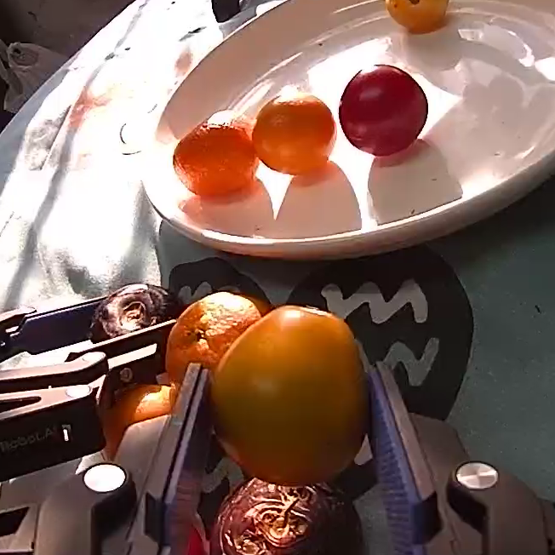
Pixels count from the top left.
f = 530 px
From the image, the width of the smaller orange fruit at (297,130) is estimated at 4 cm.
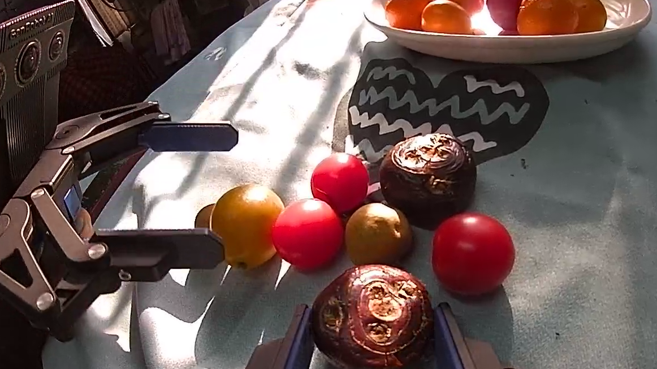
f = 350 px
From the image, the width of the red tomato at (472,253) is estimated at 3 cm.
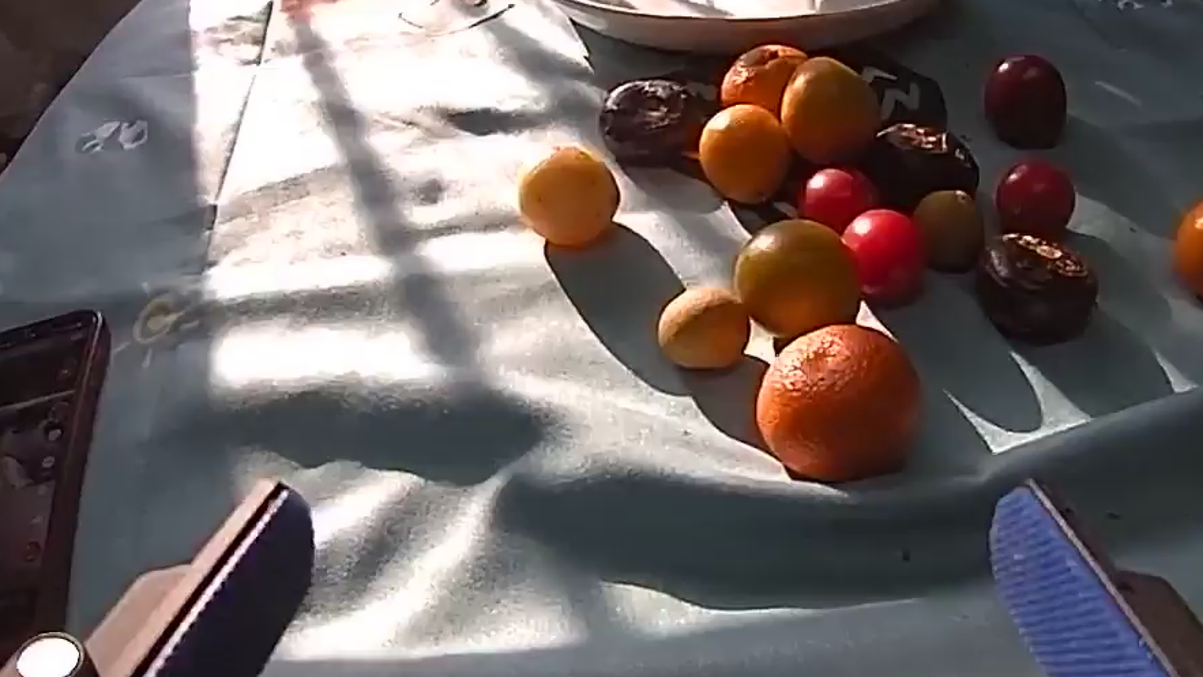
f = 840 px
From the image, the width of the large orange at (826,111) is estimated at 4 cm.
